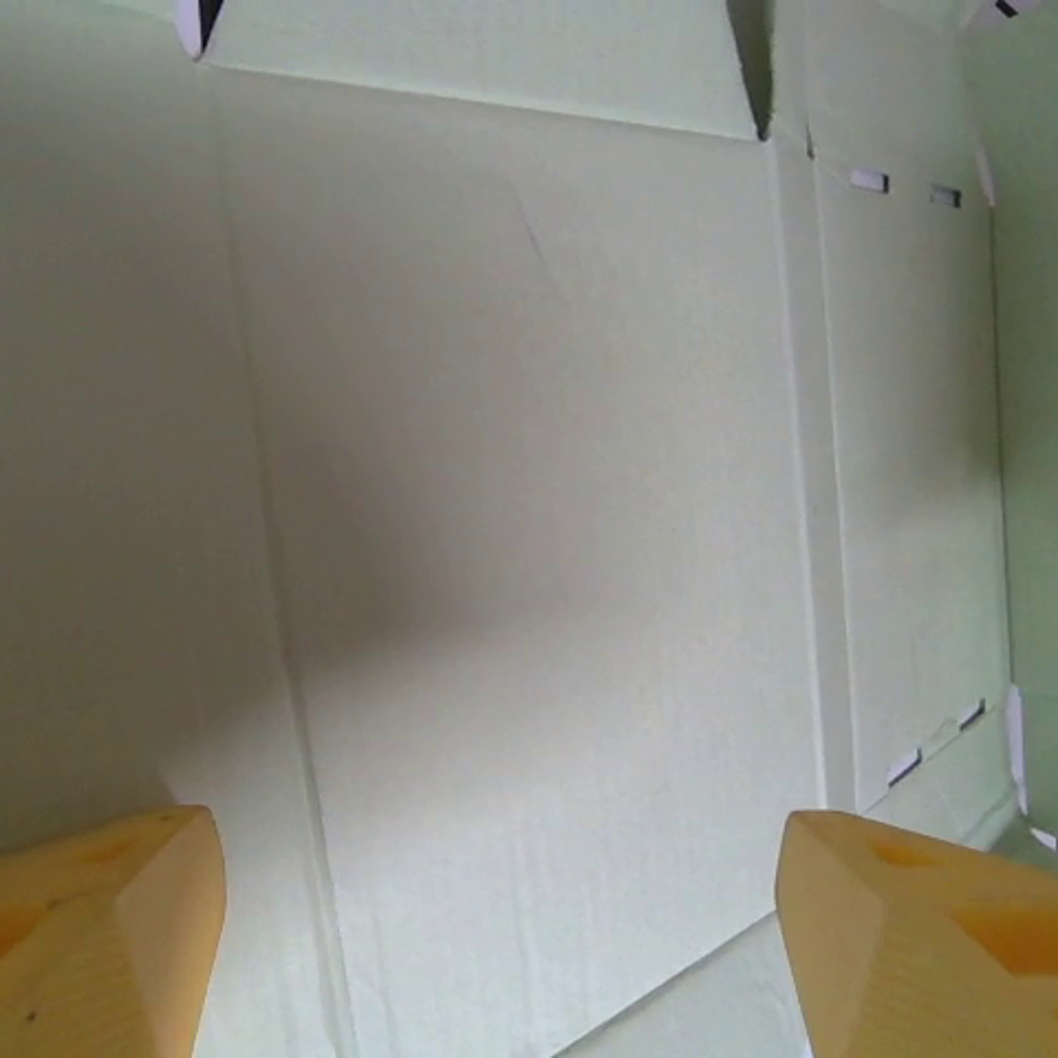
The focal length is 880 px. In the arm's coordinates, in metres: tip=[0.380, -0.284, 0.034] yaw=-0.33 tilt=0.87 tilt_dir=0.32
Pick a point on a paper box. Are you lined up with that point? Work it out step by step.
Paper box: at (497, 450)
Spot straight below the gripper: (371, 805)
Gap right in the image ≈ 0.020 m
Gap up in the image ≈ 0.046 m
Image right, in the arm's axes = (cos(yaw), sin(yaw)) = (cos(-0.33), sin(-0.33)) = (0.946, -0.324)
Image up, in the arm's axes = (-sin(yaw), cos(yaw)) = (0.324, 0.946)
Move = gap right × image right + gap up × image up = 0.020 × (0.946, -0.324) + 0.046 × (0.324, 0.946) = (0.034, 0.037) m
Target = tip + move = (0.380, -0.284) + (0.034, 0.037) = (0.414, -0.247) m
Distance to move = √(0.034² + 0.037²) = 0.050 m
Lined up (within 0.02 m)? 0.050 ≥ 0.02, so no
